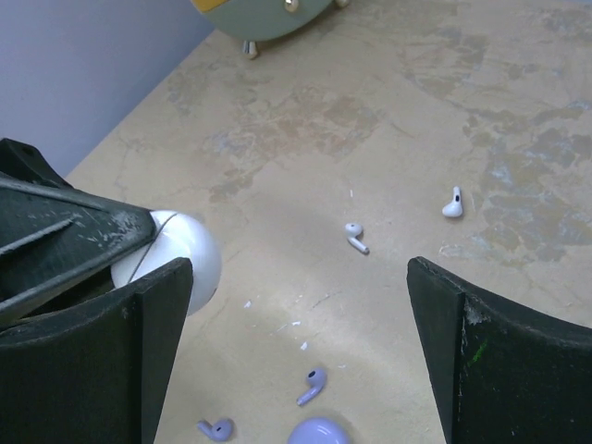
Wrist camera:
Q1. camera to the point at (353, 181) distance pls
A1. approximately 37.9 centimeters

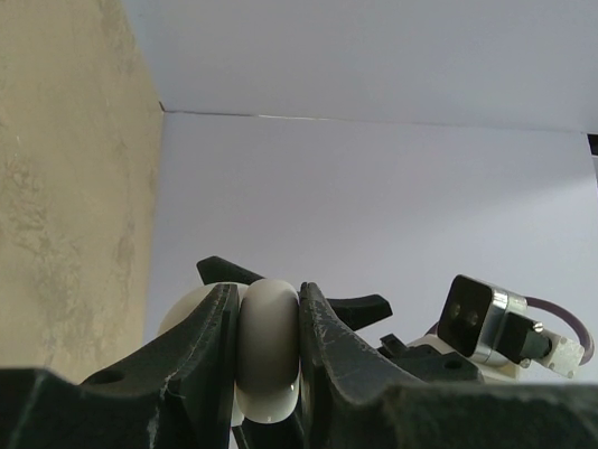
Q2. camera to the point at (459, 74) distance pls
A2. approximately 75.9 centimeters

